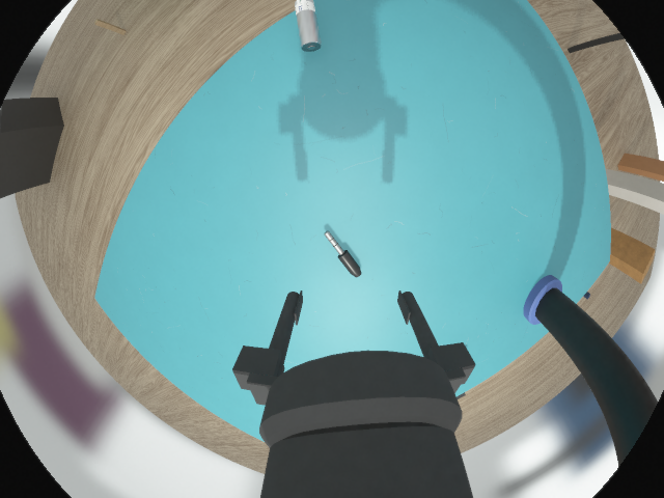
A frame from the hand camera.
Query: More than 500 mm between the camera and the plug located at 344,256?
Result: No.
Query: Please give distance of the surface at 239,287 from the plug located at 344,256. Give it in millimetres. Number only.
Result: 145
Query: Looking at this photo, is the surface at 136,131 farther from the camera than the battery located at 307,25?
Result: Yes.
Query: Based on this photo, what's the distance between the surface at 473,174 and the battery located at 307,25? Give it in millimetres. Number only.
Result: 238
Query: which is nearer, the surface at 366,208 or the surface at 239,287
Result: surface at 366,208
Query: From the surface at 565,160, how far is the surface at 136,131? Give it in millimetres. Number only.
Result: 1667
